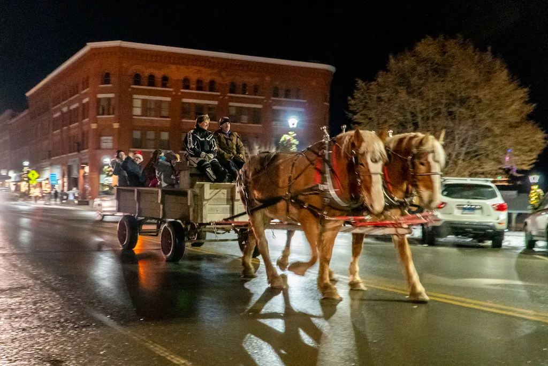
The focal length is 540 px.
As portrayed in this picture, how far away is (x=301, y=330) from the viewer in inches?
227

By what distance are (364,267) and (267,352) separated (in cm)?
559

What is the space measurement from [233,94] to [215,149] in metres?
44.3

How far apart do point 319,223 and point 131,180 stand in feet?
22.5

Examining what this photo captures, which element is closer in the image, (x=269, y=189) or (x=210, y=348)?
(x=210, y=348)

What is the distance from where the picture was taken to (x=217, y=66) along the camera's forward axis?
53.1 metres

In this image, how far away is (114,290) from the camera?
787cm

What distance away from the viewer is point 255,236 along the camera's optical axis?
28.0ft

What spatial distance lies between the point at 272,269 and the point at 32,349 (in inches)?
146

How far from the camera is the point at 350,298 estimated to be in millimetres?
7359

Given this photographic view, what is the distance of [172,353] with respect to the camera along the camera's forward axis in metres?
5.00

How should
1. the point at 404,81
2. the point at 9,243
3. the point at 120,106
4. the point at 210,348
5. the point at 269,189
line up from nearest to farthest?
the point at 210,348
the point at 269,189
the point at 9,243
the point at 404,81
the point at 120,106

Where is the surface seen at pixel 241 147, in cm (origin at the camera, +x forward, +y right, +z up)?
(1065, -64, 69)

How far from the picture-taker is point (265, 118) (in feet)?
180

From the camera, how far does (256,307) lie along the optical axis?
6875mm

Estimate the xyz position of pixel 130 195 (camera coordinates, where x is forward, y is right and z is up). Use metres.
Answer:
(12.23, -3.23, -0.28)

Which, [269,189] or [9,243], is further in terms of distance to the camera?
[9,243]

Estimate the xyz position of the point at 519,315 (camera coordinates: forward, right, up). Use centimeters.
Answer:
(655, 295, -159)

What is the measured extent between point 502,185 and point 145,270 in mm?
29153

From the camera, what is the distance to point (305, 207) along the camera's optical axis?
7402 millimetres

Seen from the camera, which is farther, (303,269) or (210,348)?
(303,269)

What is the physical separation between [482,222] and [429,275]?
534 cm

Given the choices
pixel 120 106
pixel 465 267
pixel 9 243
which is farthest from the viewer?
pixel 120 106
